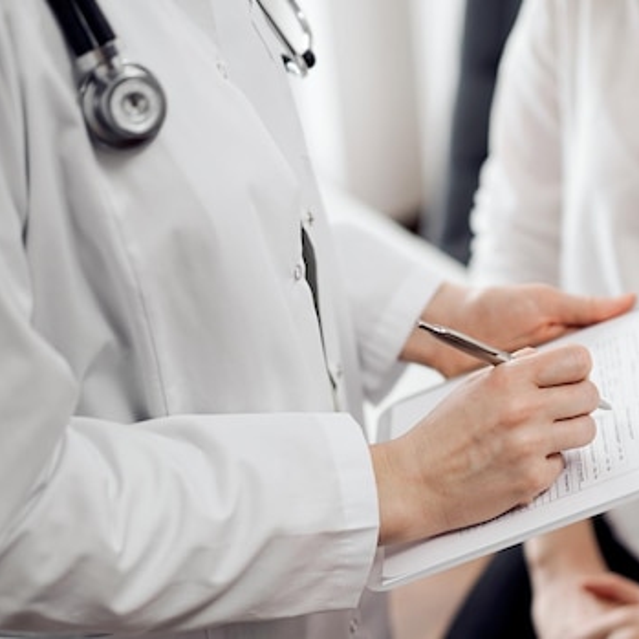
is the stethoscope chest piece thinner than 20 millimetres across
no
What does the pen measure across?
approximately 9 millimetres
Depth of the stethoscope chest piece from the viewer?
approximately 736 millimetres
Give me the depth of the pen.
approximately 871 millimetres
